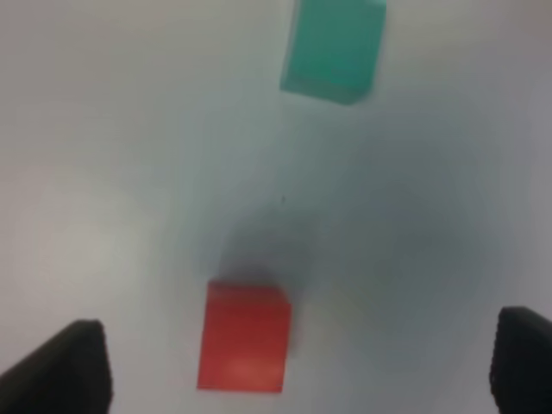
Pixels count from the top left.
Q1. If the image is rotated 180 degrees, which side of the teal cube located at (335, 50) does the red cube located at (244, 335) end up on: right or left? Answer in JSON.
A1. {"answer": "right"}

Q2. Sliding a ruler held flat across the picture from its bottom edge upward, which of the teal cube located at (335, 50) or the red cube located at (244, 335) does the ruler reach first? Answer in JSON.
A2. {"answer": "the red cube"}

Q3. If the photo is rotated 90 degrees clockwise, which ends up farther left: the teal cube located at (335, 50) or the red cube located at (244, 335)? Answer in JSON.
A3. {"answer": "the red cube"}

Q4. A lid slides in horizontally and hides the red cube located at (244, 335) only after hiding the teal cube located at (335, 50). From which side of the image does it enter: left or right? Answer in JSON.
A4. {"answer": "right"}

